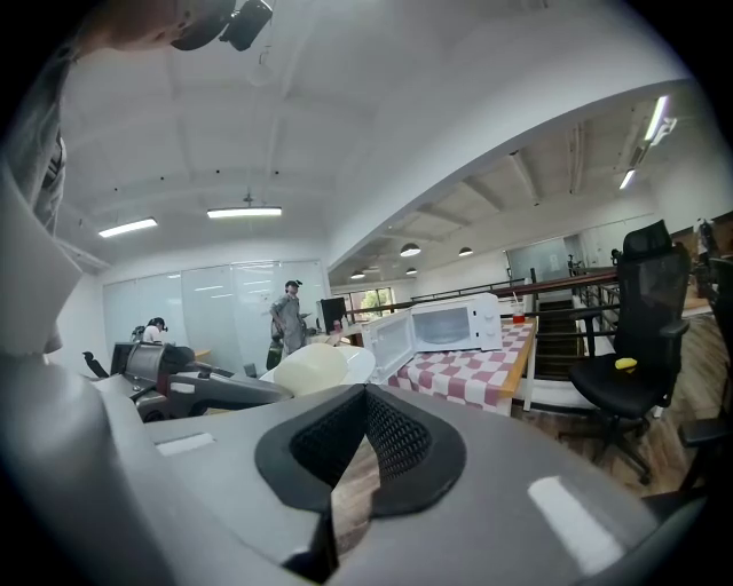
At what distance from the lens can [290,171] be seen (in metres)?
2.772

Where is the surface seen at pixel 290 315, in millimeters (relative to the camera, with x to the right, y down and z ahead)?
(-1033, 272, 2216)

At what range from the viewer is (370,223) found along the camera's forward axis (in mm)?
2669

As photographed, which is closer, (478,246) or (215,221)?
(215,221)

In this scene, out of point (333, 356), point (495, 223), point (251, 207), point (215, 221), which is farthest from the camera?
point (495, 223)

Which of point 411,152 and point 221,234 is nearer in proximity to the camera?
point 411,152

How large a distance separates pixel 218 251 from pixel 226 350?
2159mm

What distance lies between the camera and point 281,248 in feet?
12.191

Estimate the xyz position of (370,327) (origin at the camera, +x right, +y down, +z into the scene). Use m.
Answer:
(0.013, 0.125, 0.651)

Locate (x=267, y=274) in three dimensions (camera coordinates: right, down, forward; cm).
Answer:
(-223.0, -47.3, 355.9)

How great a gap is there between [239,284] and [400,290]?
499.9 cm

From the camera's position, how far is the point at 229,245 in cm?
316.0

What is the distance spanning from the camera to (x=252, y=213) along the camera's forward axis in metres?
2.486

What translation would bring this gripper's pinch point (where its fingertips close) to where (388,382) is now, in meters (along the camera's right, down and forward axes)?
(0.120, 0.402, 0.732)

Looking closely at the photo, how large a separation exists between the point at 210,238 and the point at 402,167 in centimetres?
406.7

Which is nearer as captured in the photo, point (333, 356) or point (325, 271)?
point (333, 356)

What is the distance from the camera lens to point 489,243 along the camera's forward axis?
5.059m

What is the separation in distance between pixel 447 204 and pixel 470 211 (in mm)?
1100

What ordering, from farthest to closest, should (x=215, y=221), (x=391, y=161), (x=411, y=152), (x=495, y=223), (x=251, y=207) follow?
1. (x=495, y=223)
2. (x=215, y=221)
3. (x=251, y=207)
4. (x=391, y=161)
5. (x=411, y=152)

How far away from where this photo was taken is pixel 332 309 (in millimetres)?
2417

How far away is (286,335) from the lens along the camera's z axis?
2148 mm

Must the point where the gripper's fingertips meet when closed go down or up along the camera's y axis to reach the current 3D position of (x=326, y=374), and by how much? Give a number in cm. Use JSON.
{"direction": "down", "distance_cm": 3.4}

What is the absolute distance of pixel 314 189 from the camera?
3.221 m

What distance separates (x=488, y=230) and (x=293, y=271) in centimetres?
624.5

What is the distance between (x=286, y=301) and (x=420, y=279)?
539.2cm

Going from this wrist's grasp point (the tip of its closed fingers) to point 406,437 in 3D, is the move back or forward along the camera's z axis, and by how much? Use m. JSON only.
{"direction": "back", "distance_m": 0.037}

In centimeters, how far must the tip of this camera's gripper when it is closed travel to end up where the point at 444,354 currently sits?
87.4
